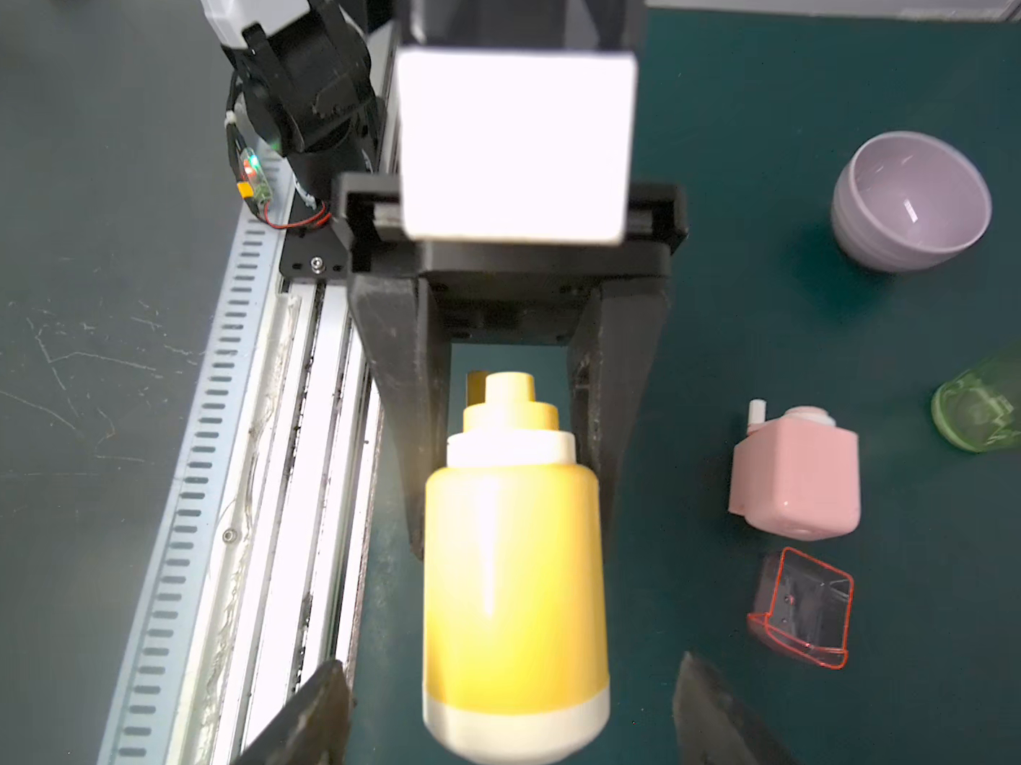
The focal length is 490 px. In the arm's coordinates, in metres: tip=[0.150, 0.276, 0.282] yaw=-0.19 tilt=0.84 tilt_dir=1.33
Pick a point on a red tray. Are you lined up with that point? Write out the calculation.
Red tray: pixel (802, 608)
Spot straight below the gripper: (505, 682)
Gap right in the picture ~ 0.235 m
Gap up in the picture ~ 0.019 m
Picture right, in the arm's axes = (cos(yaw), sin(yaw)) = (cos(-0.19), sin(-0.19)) = (0.982, -0.189)
Picture up, in the arm's axes = (-sin(yaw), cos(yaw)) = (0.189, 0.982)
Move = gap right * picture right + gap up * picture up = 0.235 * (0.982, -0.189) + 0.019 * (0.189, 0.982) = (0.234, -0.026) m
New position = tip + move = (0.150, 0.276) + (0.234, -0.026) = (0.384, 0.250) m
Distance to move = sqrt(0.234**2 + (-0.026)**2) = 0.235 m
Lined up (within 0.02 m)? 0.235 >= 0.02, so no
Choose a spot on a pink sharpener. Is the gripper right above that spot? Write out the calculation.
Pink sharpener: pixel (795, 474)
Spot straight below the gripper: (505, 682)
Gap right in the picture ~ 0.198 m
Gap up in the picture ~ 0.093 m
Picture right, in the arm's axes = (cos(yaw), sin(yaw)) = (cos(-0.19), sin(-0.19)) = (0.982, -0.189)
Picture up, in the arm's axes = (-sin(yaw), cos(yaw)) = (0.189, 0.982)
Move = gap right * picture right + gap up * picture up = 0.198 * (0.982, -0.189) + 0.093 * (0.189, 0.982) = (0.212, 0.054) m
New position = tip + move = (0.150, 0.276) + (0.212, 0.054) = (0.362, 0.330) m
Distance to move = sqrt(0.212**2 + 0.054**2) = 0.219 m
Lined up (within 0.02 m)? 0.219 >= 0.02, so no
